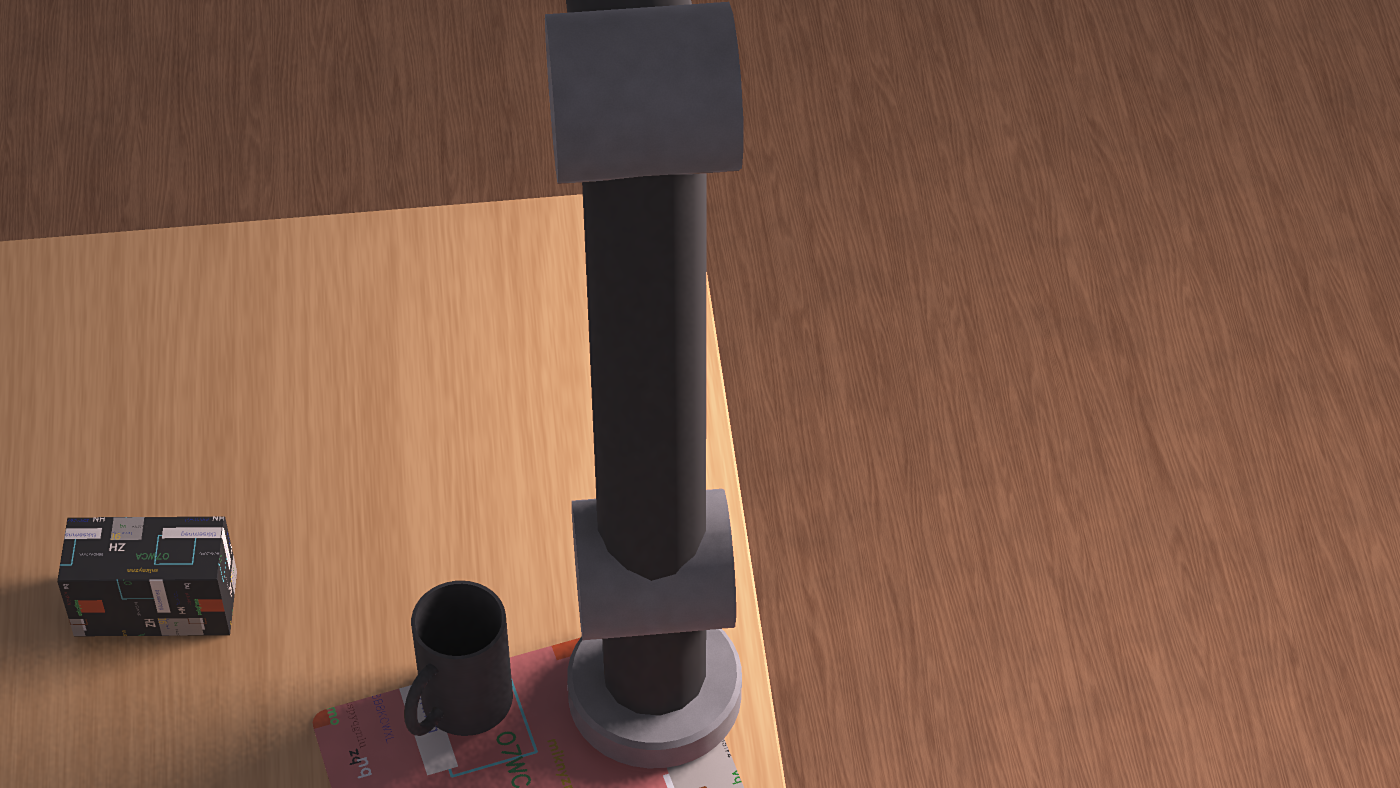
- Estimate how far from the lens the box is.
- 2.19 meters
- What width must the gripper clear to close on the box?
- 0.10 meters
- What's the overall length of the mug?
- 0.12 meters
- Grasp planning: width of the mug?
- 0.07 meters
- Estimate the distance between the camera and the mug.
- 2.13 meters
- Determine the length of the box.
- 0.14 meters
